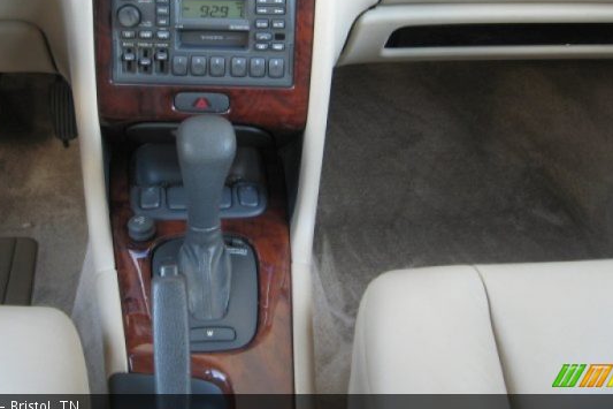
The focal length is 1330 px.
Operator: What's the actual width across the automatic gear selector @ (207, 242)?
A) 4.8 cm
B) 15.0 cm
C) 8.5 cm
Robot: C
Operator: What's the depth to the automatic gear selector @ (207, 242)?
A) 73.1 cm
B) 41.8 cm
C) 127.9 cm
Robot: C
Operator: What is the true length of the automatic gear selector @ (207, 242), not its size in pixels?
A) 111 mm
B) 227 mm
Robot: B
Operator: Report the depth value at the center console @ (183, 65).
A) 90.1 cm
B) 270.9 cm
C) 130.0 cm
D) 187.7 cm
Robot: C
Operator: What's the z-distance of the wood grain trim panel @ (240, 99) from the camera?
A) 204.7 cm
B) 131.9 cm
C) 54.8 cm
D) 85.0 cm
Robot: B
